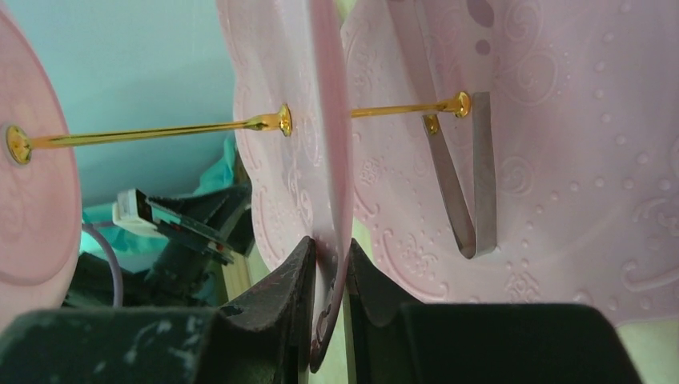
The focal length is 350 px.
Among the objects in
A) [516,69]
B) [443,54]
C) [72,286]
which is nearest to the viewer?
[516,69]

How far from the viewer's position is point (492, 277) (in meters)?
0.196

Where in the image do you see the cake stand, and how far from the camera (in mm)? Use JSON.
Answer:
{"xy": [560, 160], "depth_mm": 156}

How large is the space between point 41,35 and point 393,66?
519 millimetres

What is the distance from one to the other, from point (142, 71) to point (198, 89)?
9.3 cm

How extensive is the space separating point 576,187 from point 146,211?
431mm

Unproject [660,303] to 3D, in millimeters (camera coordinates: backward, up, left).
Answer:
(-129, -41, -121)

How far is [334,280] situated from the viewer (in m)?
0.118

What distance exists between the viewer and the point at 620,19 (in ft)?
0.432

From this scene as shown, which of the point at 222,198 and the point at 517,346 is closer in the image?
the point at 517,346

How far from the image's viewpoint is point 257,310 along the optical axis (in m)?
0.072

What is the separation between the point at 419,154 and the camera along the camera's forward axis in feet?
0.760

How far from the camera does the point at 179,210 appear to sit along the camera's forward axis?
0.390m

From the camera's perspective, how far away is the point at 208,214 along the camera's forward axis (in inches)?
15.43

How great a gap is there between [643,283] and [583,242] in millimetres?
25

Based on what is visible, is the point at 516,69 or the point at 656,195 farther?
the point at 516,69

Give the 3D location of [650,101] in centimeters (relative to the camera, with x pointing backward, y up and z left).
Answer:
(-12.6, 3.4, -11.5)

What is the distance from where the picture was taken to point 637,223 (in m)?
0.133
